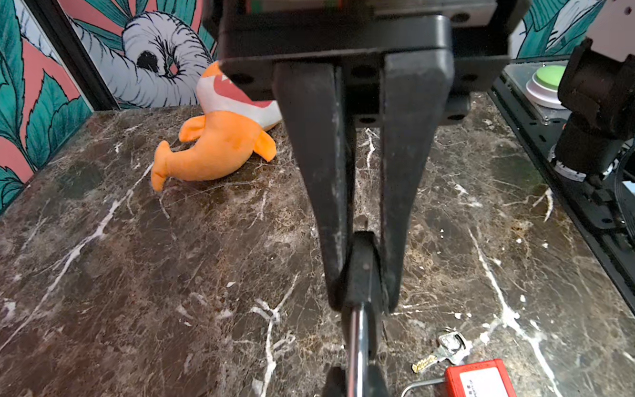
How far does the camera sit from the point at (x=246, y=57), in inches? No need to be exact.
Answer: about 4 inches
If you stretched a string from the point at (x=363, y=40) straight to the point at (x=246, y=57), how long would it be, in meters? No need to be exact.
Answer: about 0.03 meters
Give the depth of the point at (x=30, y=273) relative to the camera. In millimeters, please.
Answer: about 392 millimeters
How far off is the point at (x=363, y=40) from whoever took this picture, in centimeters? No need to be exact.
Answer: about 9 centimeters
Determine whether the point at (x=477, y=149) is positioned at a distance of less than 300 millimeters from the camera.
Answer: no
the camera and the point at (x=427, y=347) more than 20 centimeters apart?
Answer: yes
